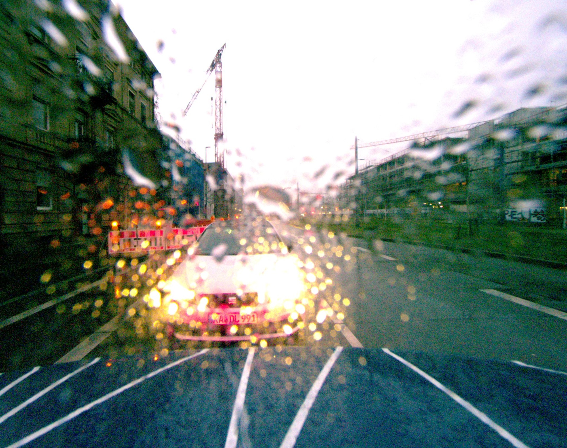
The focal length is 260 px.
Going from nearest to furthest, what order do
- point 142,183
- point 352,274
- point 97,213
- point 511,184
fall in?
point 352,274, point 97,213, point 142,183, point 511,184

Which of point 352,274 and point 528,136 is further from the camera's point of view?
point 528,136

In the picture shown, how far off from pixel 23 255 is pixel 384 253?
13848mm

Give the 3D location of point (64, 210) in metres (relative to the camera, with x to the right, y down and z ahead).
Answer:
(-10.73, -0.65, 11.36)

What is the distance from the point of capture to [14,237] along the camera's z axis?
8814 millimetres

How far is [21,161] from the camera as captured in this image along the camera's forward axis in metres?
9.08

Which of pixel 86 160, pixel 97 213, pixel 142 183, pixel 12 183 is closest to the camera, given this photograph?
pixel 12 183

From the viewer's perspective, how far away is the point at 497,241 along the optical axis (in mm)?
15630

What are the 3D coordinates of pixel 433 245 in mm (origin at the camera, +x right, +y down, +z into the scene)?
(6356, 887, 12038)

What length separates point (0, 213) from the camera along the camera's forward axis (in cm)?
828

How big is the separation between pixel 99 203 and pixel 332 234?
14.8 m

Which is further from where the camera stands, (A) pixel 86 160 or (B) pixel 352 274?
(A) pixel 86 160

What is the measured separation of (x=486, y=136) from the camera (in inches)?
2233

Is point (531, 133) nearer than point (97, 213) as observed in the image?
No

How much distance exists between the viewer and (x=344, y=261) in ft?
28.9

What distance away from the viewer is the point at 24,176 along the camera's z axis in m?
9.22

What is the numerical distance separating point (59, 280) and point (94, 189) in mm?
9875

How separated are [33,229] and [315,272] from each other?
11637mm

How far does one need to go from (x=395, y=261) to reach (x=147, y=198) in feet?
67.5

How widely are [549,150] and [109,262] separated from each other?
217 feet

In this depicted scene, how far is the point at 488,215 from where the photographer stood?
50.7m

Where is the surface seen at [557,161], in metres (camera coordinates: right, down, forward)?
(41.64, -9.72, 45.00)

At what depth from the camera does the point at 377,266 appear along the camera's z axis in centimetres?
798
